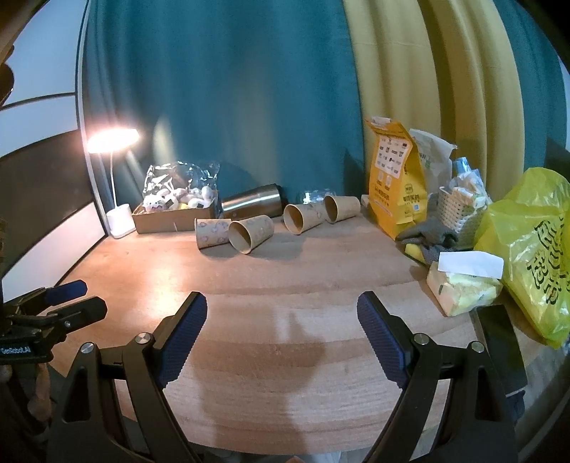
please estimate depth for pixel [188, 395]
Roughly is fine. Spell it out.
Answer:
Nineteen centimetres.
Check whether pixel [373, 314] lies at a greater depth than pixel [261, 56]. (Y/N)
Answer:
N.
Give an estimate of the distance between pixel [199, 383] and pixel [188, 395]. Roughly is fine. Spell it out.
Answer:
Two centimetres.
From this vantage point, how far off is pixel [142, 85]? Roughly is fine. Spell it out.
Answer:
Forty-three centimetres.
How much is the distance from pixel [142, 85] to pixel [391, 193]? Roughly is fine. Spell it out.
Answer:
Seventy-two centimetres.
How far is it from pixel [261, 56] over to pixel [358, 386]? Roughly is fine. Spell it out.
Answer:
Sixty-nine centimetres.
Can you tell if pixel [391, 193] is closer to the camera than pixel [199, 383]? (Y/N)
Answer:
N.
